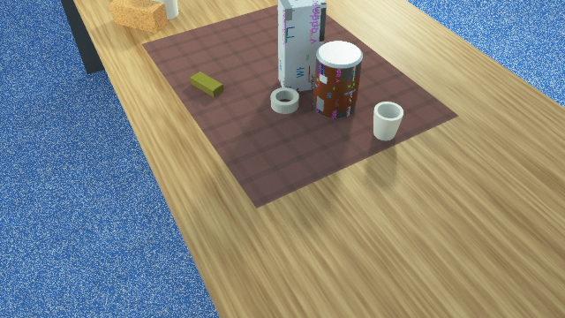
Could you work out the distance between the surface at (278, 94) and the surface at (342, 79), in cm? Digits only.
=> 13.4
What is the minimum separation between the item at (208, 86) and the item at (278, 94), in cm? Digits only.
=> 9.2
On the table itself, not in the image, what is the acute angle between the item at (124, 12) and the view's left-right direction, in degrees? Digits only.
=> 22
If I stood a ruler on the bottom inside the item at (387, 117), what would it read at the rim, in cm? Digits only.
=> 4.0
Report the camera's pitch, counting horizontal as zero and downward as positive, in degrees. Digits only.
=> 46
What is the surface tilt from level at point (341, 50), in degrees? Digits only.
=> 0
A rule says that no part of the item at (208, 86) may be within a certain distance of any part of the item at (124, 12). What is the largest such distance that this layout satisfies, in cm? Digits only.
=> 19.2
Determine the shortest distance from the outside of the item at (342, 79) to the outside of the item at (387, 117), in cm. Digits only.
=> 4.3
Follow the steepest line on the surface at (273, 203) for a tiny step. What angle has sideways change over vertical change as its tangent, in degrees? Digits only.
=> 89
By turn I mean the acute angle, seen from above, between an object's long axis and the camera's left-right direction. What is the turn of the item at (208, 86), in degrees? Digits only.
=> 41
